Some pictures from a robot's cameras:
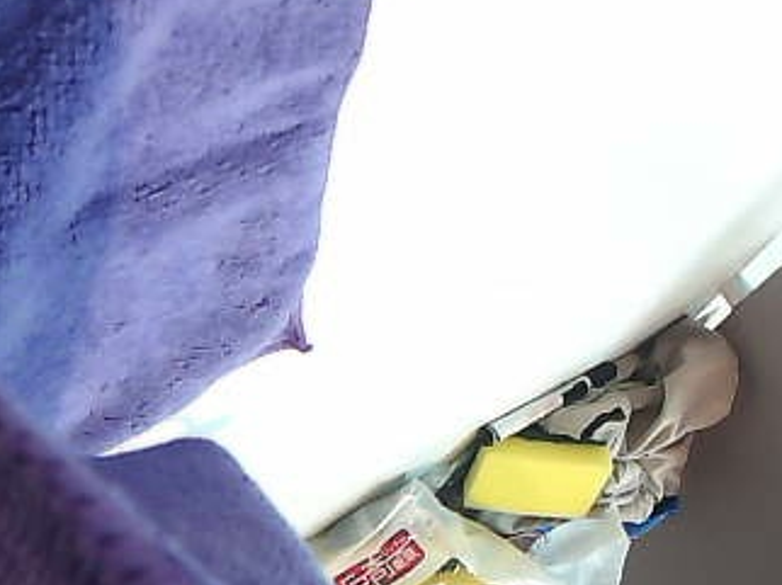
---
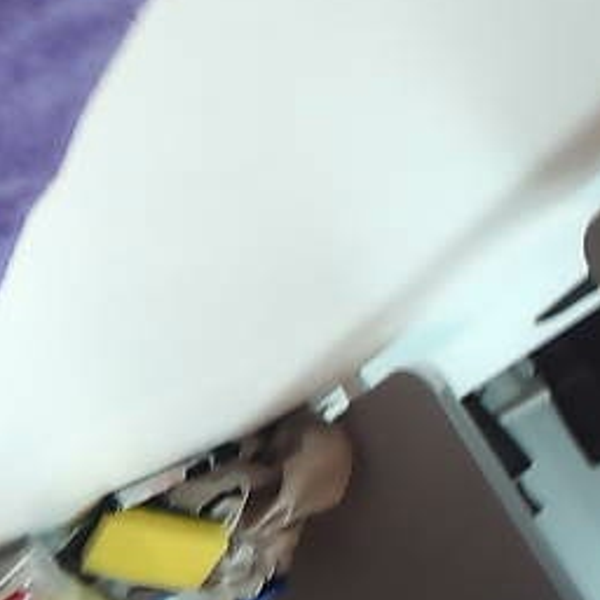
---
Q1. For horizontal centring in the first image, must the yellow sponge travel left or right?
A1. left

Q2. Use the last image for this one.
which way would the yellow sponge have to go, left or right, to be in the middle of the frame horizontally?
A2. right

